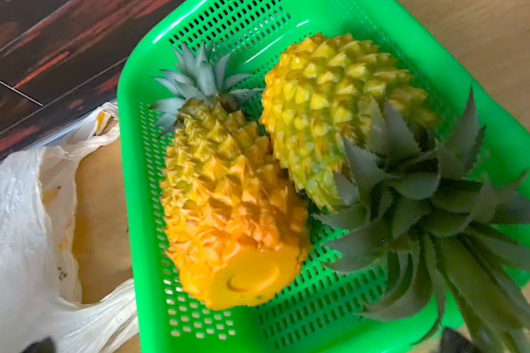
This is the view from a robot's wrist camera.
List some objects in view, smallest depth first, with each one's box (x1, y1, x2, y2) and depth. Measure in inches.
- pineapple: [261, 34, 436, 210]; 9.8 in
- pineapple: [155, 46, 311, 310]; 10.3 in

